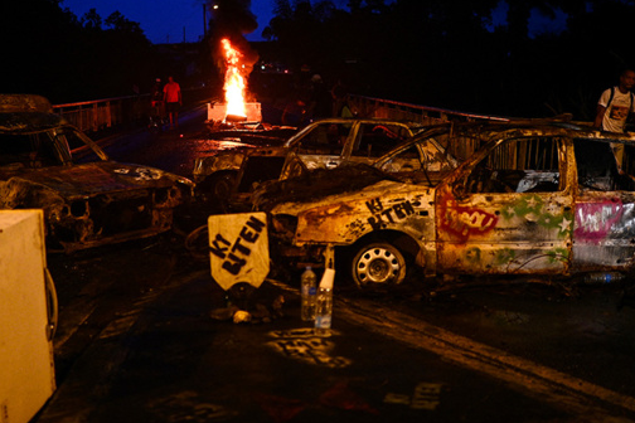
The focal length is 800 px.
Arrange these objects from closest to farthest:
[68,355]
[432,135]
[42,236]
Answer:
[42,236]
[68,355]
[432,135]

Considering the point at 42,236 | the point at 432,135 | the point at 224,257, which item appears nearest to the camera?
the point at 42,236

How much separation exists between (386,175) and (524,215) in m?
1.27

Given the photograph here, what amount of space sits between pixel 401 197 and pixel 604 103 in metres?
4.58

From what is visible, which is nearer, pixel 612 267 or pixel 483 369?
pixel 483 369

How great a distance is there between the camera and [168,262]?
27.1ft

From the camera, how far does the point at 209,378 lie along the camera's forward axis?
4902 millimetres

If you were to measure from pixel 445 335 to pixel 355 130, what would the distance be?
413cm

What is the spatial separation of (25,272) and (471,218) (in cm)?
399

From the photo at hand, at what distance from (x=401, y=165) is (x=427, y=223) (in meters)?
1.88

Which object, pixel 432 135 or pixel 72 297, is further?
pixel 432 135

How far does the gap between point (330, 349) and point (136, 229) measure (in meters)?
3.63

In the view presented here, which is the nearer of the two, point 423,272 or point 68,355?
point 68,355

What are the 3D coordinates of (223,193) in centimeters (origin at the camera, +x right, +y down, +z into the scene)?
(-133, -26, 1121)

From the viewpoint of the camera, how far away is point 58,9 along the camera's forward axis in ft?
119

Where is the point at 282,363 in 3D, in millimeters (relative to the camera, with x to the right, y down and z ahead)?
(-226, 980, 5199)

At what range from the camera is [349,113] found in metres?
13.5

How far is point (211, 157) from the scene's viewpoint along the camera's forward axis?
11.2m

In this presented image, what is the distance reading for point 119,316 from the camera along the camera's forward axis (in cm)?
627

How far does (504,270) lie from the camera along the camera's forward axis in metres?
7.03

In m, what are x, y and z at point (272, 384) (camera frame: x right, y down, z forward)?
(-0.27, 1.04, 4.83)

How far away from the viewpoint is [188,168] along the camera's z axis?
52.0 feet

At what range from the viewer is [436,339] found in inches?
232
